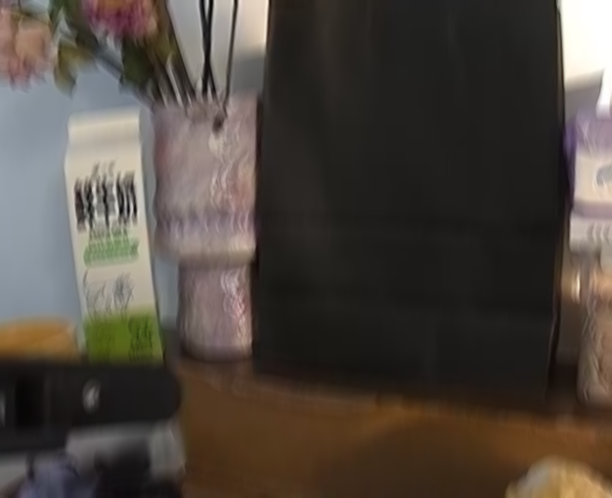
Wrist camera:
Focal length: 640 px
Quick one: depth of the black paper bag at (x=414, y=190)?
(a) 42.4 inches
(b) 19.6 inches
(b) 19.6 inches

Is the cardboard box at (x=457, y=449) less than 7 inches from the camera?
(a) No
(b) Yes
(a) No

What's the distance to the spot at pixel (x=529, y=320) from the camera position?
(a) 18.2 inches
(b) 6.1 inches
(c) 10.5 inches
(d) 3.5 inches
(a) 18.2 inches

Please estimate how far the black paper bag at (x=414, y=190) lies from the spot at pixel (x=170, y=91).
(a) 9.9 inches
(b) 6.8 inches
(a) 9.9 inches

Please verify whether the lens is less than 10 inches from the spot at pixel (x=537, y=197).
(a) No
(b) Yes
(a) No

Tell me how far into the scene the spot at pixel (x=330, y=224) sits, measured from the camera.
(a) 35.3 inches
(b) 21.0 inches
(b) 21.0 inches

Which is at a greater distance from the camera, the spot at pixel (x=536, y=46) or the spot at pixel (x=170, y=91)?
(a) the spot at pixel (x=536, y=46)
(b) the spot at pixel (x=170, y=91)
(b) the spot at pixel (x=170, y=91)

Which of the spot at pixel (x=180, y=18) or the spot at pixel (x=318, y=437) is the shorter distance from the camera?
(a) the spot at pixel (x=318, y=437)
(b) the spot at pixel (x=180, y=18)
(a) the spot at pixel (x=318, y=437)

